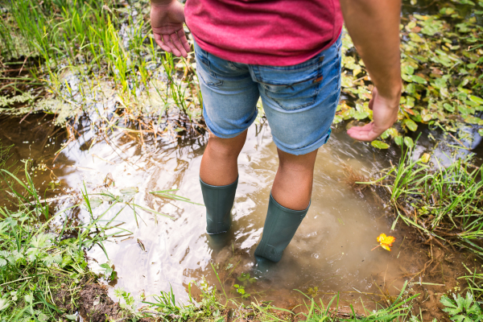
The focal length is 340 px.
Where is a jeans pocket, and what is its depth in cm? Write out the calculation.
Position in the image: (292, 86)
Edge pixels: (260, 85), (320, 84)
Size in pixels = √((320 - 260)² + (85 - 84)²) = 60 px
Real size ≈ 16.6 cm
Distance from the camera = focal length × real size / size in pixels = 340 × 16.6 / 60 = 94.1 cm
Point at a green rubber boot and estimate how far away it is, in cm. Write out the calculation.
Position in the image: (278, 230)
Edge pixels: (266, 258), (287, 208)
Size in pixels = √((287 - 266)² + (258 - 208)²) = 54 px
Real size ≈ 22.4 cm
Distance from the camera = focal length × real size / size in pixels = 340 × 22.4 / 54 = 141.0 cm
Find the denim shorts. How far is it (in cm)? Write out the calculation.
Position in the image: (278, 93)
Edge pixels: (201, 92), (338, 101)
Size in pixels = √((338 - 201)² + (101 - 92)²) = 137 px
Real size ≈ 41.2 cm
Distance from the camera = focal length × real size / size in pixels = 340 × 41.2 / 137 = 102.2 cm
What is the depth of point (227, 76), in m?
1.04
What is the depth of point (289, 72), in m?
0.90
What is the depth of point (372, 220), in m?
1.80
